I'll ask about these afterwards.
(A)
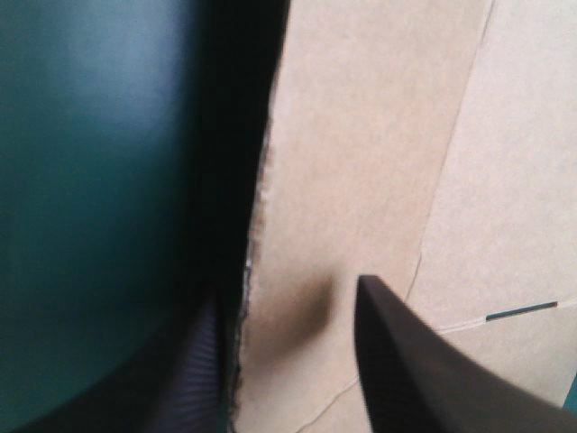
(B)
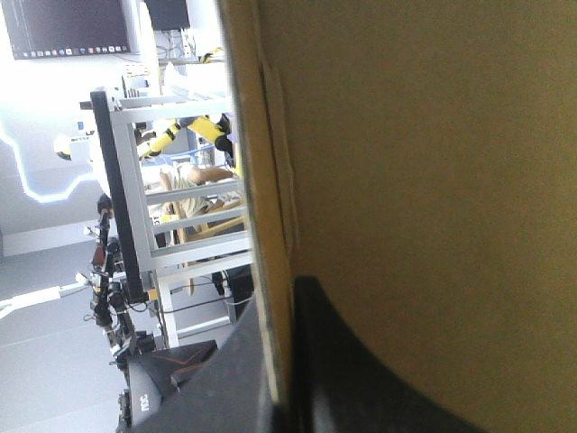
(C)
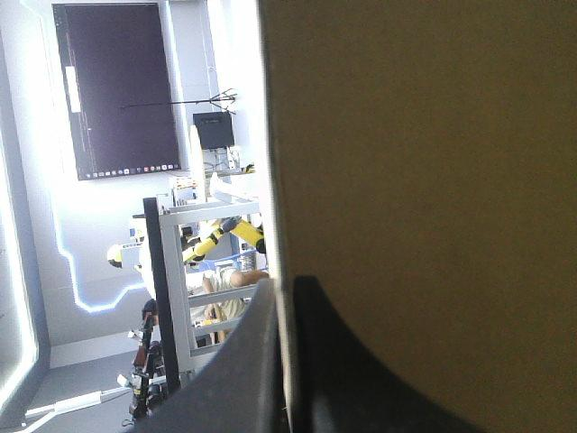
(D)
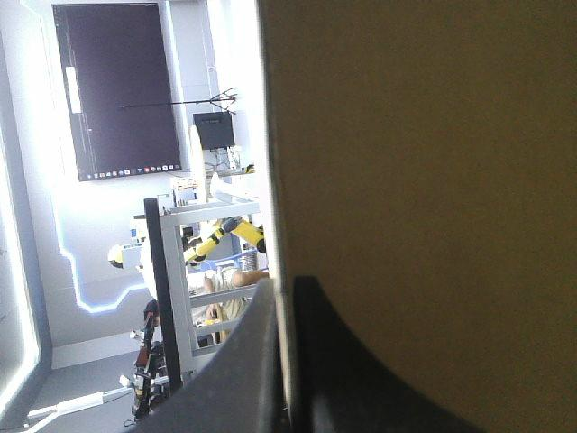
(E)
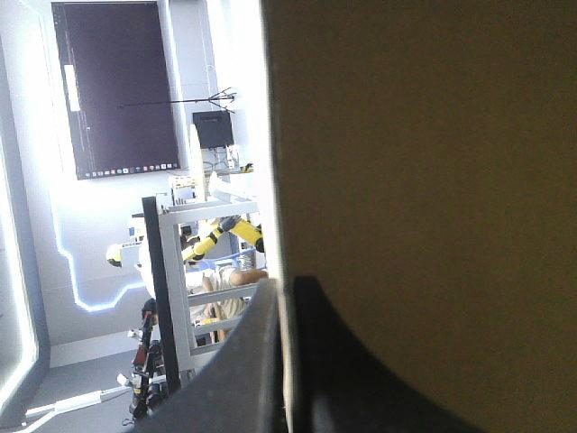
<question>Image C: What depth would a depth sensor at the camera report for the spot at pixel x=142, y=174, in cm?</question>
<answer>488.1</answer>
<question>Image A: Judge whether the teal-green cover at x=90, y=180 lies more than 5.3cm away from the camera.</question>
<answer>yes</answer>
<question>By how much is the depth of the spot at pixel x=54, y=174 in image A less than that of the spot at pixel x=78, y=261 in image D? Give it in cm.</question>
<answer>468.4</answer>
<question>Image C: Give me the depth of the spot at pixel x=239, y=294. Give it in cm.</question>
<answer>271.4</answer>
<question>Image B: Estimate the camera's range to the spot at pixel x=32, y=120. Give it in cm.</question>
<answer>449.5</answer>
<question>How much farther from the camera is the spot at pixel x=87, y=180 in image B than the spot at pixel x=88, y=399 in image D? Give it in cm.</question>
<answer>282.4</answer>
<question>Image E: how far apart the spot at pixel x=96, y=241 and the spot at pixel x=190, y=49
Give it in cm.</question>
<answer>232.0</answer>
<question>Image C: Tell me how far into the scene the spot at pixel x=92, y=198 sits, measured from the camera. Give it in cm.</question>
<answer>478.8</answer>
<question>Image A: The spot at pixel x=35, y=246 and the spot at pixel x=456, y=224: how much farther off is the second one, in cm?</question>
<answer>7.2</answer>
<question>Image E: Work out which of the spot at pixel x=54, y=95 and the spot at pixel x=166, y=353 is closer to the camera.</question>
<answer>spot at pixel x=166, y=353</answer>
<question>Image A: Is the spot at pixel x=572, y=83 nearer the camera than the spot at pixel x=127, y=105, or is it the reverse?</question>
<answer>spot at pixel x=127, y=105</answer>
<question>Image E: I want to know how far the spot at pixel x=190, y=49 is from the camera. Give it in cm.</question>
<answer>489.6</answer>
